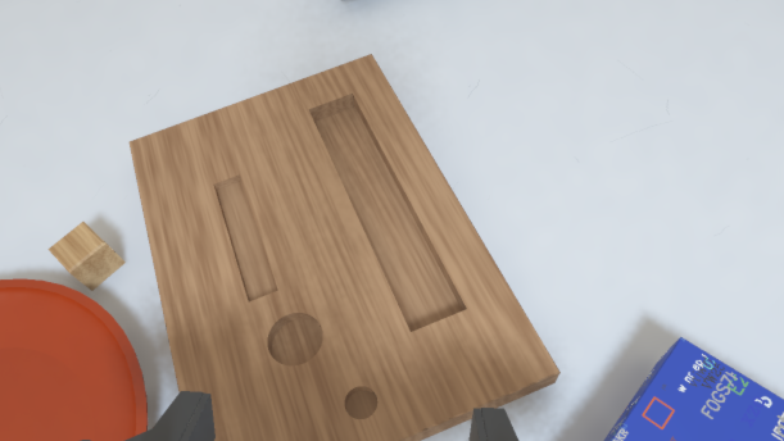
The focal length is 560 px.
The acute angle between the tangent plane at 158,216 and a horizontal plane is 0 degrees.
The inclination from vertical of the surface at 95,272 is 0 degrees.
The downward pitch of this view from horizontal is 56 degrees.
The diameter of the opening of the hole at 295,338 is 2.3 centimetres.
